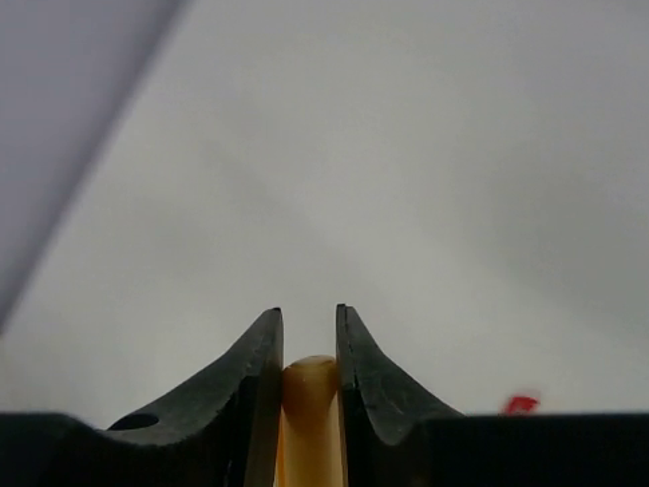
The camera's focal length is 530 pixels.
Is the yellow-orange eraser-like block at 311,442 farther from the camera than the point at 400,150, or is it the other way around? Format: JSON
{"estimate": "point at 400,150"}
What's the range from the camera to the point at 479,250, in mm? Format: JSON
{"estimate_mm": 285}
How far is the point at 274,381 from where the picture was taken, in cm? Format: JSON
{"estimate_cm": 11.2}
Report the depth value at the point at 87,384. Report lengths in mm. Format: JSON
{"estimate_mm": 444}
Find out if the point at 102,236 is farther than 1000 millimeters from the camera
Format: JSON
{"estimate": false}
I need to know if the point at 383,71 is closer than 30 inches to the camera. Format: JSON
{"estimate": true}
